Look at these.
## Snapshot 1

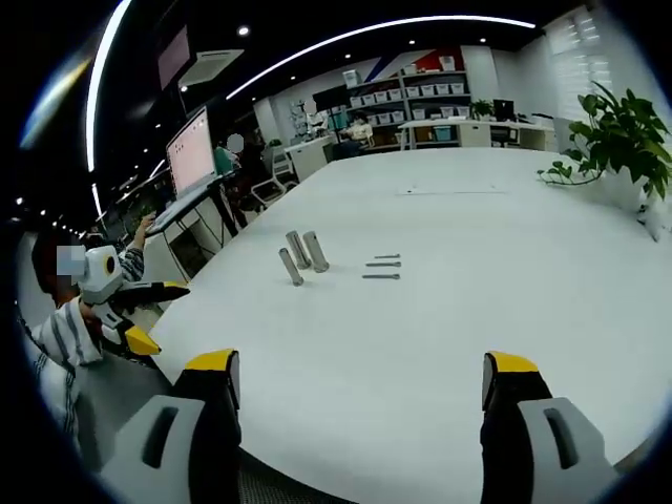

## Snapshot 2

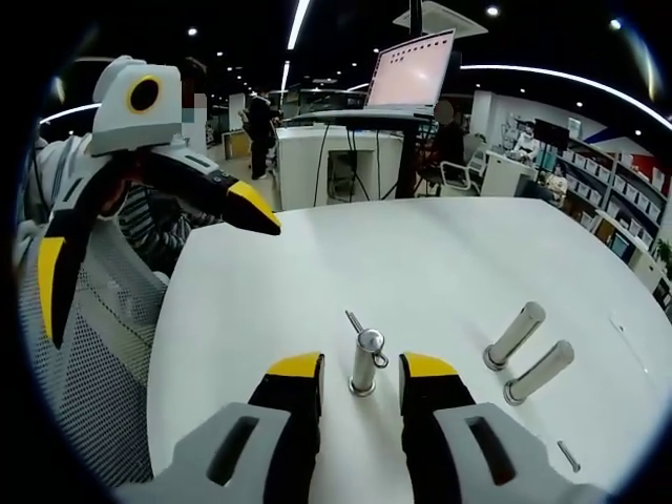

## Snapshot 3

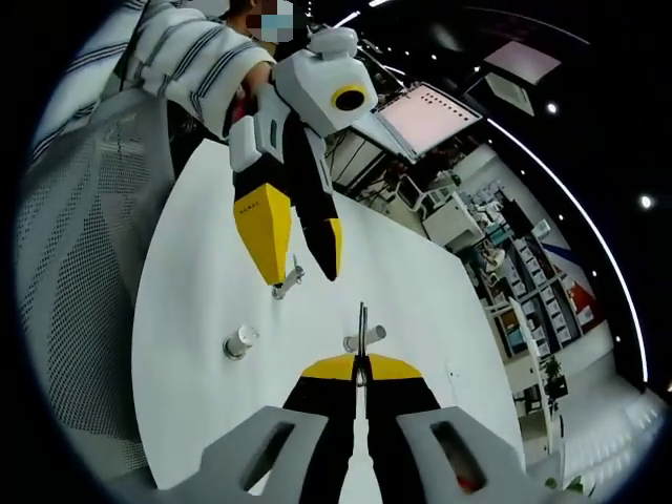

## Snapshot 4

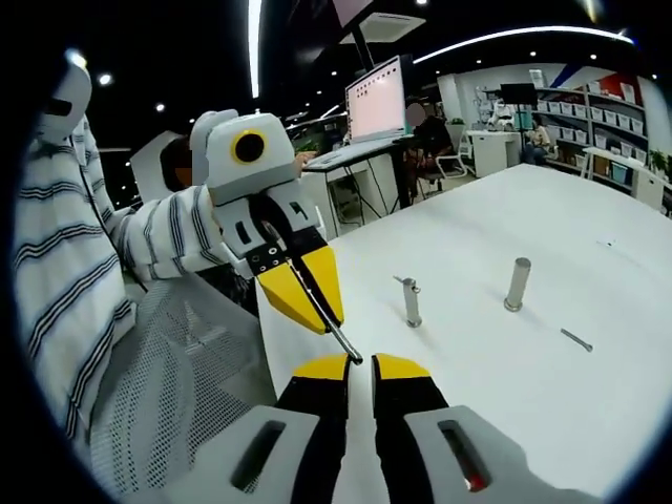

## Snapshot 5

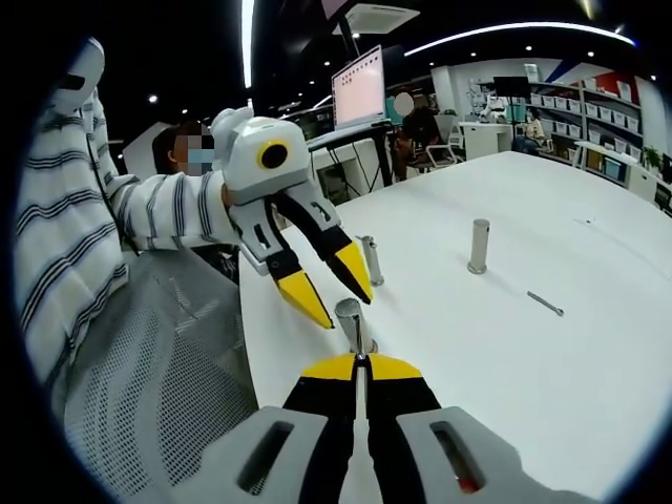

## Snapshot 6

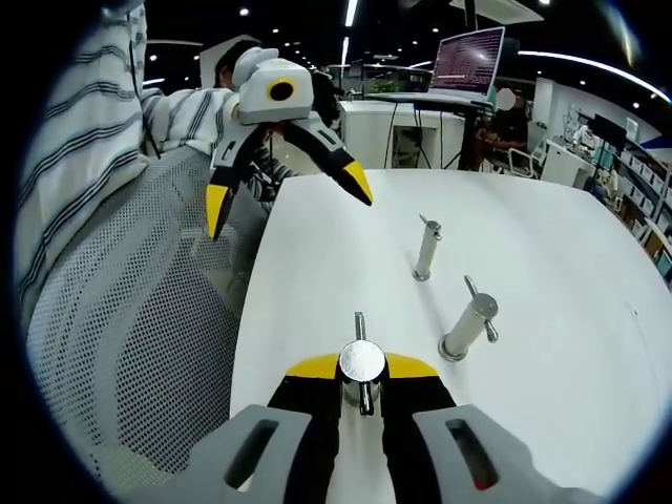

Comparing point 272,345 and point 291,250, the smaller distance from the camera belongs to point 272,345.
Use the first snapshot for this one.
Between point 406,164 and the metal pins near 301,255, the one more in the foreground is the metal pins near 301,255.
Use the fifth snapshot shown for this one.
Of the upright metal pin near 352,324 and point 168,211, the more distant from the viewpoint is point 168,211.
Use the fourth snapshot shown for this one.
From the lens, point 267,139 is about 13.9 centimeters away.
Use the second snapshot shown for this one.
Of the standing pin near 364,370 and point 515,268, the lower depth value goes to the standing pin near 364,370.
